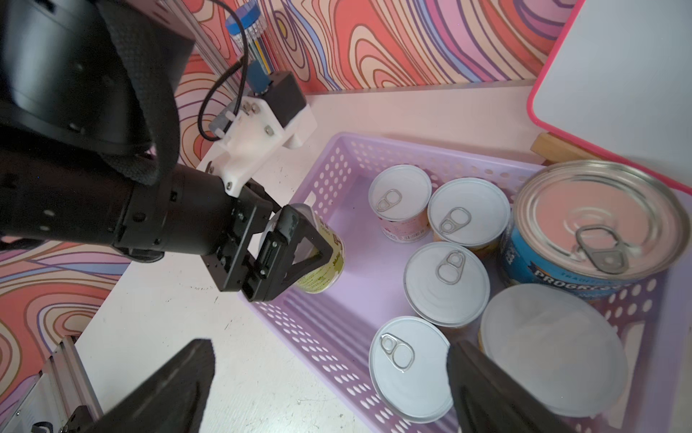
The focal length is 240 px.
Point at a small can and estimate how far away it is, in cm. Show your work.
Location: (469, 211)
Opposite edges: (456, 243), (481, 179)
Apparent size = sqrt((481 - 456)**2 + (243 - 179)**2) = 69 px
True size ~ 7.4 cm
Depth = focal length * true size / apparent size = 240 * 7.4 / 69 = 25.7 cm
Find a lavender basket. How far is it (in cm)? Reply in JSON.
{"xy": [328, 325], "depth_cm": 32.4}
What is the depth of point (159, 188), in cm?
14.5
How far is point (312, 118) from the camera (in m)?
0.208
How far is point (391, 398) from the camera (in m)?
0.211
